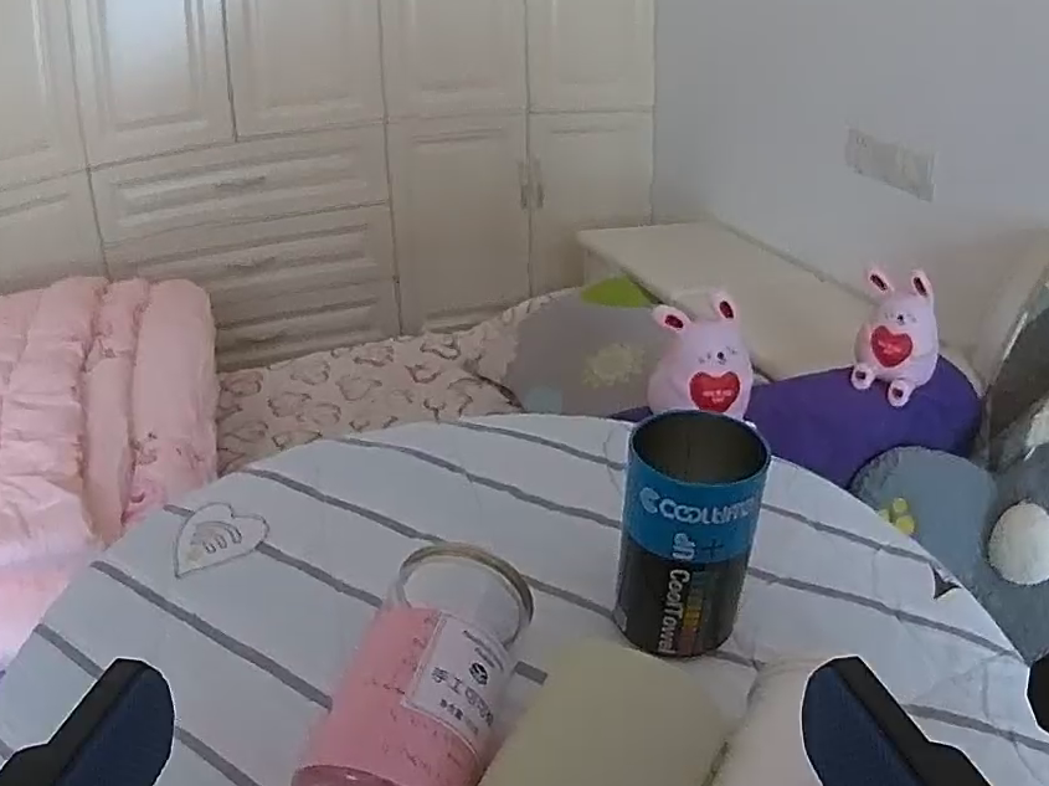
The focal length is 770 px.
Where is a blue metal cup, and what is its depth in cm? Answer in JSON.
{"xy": [682, 616], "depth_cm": 34.7}
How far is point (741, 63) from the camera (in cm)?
163.0
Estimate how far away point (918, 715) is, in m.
0.312
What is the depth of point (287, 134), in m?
1.818
